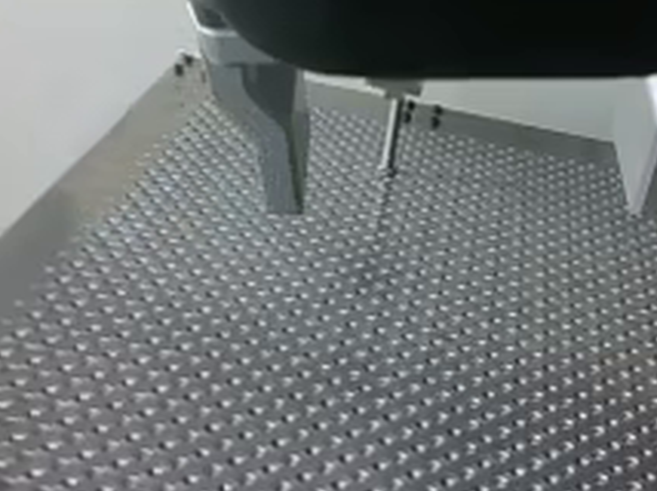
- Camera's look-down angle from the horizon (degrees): 36
